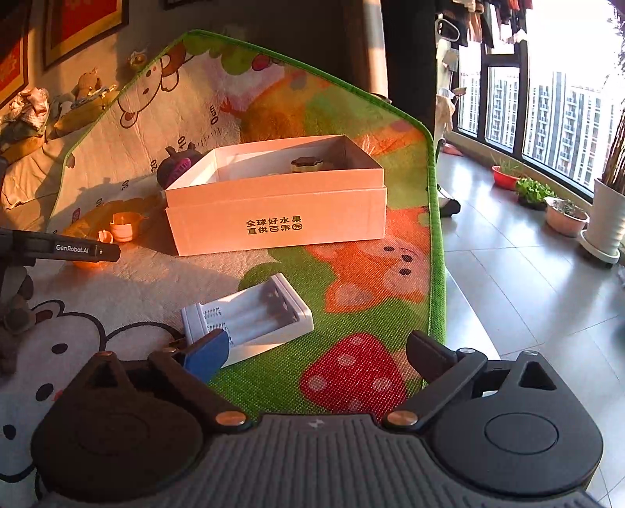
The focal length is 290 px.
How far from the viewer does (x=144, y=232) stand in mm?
312

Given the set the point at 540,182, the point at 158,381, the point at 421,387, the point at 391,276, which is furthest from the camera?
the point at 540,182

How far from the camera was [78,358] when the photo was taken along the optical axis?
0.152 meters

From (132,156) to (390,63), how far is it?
0.925 meters

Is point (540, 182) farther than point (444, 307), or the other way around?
point (540, 182)

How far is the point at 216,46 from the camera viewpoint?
0.475 metres

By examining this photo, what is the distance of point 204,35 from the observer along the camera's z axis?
0.470 m

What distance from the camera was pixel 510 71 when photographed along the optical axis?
1.792 metres

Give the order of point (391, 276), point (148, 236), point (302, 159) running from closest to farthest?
point (391, 276), point (148, 236), point (302, 159)

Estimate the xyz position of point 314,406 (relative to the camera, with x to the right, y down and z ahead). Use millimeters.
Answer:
(-1, 71, 133)

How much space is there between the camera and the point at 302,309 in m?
0.168

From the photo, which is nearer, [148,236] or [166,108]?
[148,236]

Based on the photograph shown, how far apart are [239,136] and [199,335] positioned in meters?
0.472

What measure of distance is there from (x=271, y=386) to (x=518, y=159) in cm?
283.8

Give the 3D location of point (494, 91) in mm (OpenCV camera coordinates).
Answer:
(1814, -1754, 2167)

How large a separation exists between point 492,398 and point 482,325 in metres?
0.932

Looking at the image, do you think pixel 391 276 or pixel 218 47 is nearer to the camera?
pixel 391 276

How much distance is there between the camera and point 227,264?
24.5 centimetres

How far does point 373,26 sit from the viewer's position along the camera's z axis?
591mm

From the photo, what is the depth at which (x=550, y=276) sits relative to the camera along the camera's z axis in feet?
3.247

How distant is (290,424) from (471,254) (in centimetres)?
130.3

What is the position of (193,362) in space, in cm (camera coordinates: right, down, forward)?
(-4.4, 3.5, 9.2)

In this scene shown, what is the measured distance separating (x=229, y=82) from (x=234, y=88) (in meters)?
0.022
